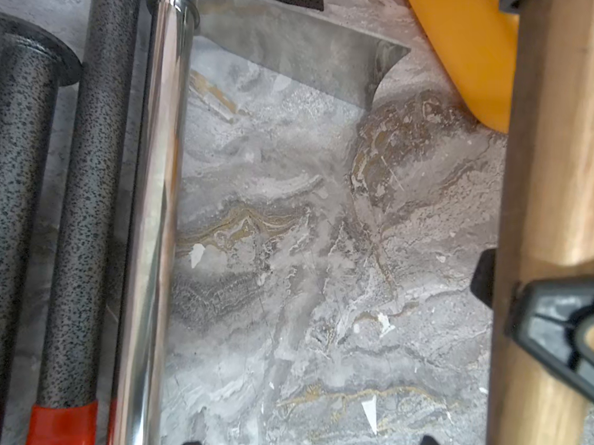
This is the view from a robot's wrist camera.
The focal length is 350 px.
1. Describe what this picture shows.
A grey marbled surface has dark speckled poles and a shiny metal tube on the left, a flat grey blade-like piece and something yellow at the top, and a wooden pole with a dark fitting on the right.
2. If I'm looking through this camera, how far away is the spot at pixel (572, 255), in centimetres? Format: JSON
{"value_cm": 8.0}
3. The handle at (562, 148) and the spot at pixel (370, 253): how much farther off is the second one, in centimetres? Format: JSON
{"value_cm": 13.6}
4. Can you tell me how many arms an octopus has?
An octopus has eight arms.
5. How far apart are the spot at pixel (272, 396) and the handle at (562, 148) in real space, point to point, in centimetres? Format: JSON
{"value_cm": 16.4}
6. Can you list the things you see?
Speckled dark poles, a shiny metal tube, a grey blade-like piece, a yellow object, a wooden pole with a dark fitting, a marbled surface
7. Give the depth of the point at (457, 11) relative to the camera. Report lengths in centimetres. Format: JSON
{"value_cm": 22.6}
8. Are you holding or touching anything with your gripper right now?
No, I don't see my gripper holding or touching anything.
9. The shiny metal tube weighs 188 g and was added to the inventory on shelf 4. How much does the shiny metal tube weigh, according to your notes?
The shiny metal tube weighs 188 g.
